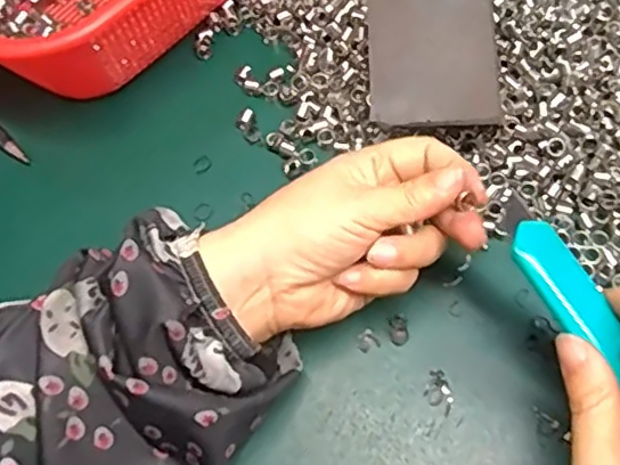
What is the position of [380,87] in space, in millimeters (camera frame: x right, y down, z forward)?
(37, -78, 350)

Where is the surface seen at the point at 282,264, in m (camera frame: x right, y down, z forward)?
(-0.010, 0.012, 0.291)

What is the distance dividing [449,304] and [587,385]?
0.346 ft

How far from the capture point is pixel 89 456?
29.3 cm

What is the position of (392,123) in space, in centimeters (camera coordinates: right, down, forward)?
(4.4, -5.8, 34.6)

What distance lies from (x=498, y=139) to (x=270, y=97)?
0.140 m

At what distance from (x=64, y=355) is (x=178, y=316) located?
0.047 metres

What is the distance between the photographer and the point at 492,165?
0.359 meters

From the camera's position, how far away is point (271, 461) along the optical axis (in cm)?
32.0

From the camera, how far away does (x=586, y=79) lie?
34.3 centimetres

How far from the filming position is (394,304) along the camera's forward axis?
0.338 metres

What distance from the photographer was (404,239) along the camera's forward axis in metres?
0.300

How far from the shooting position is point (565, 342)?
246 mm

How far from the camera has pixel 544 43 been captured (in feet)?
1.153

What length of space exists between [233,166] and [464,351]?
6.60 inches

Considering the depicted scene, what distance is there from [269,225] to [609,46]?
21.7 cm

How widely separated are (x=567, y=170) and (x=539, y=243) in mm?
101

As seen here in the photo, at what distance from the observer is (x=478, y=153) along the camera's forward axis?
1.194 ft
